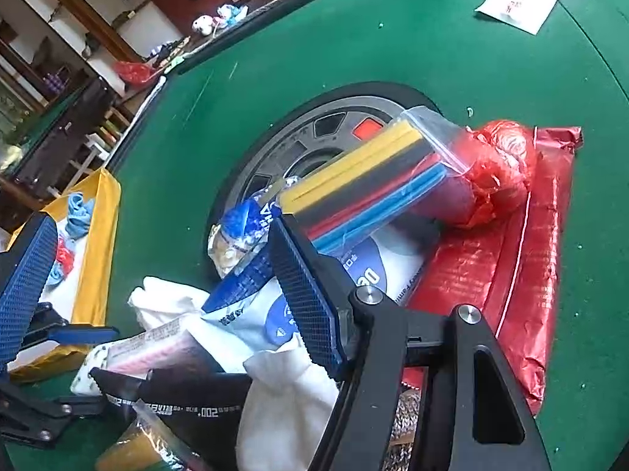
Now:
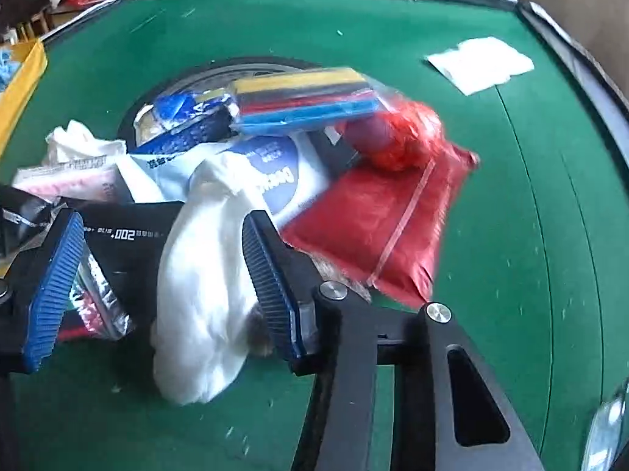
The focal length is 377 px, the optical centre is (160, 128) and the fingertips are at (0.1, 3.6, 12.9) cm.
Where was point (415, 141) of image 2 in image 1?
[501, 190]
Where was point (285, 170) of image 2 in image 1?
[367, 272]
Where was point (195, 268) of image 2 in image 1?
[275, 457]
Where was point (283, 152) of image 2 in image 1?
[359, 255]
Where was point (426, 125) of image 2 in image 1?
[508, 156]
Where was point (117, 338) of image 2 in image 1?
out of view
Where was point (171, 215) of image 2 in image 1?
[244, 390]
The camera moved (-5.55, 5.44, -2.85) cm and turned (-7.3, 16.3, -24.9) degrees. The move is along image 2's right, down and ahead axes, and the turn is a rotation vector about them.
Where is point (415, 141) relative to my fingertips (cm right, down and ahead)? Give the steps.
Same point in image 1: (501, 190)
Lens distortion: too large to triangulate
Depth ≈ 18.2 cm
Right of the camera ≈ 14.8 cm
Down from the camera ≈ 0.8 cm
From the fingertips = (right, down, depth) - fingertips = (14.8, 0.8, 18.2) - (0.1, 3.6, 12.9) = (14.7, -2.8, 5.3) cm
Would closing now pinch that exact spot? no
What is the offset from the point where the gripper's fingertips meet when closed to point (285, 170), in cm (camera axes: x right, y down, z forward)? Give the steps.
Same point in image 1: (367, 272)
Lens distortion: too large to triangulate
Depth ≈ 22.3 cm
Right of the camera ≈ 7.7 cm
Down from the camera ≈ 2.6 cm
From the fingertips = (right, down, depth) - fingertips = (7.7, 2.6, 22.3) - (0.1, 3.6, 12.9) = (7.6, -1.0, 9.4) cm
Would closing now pinch that exact spot? no
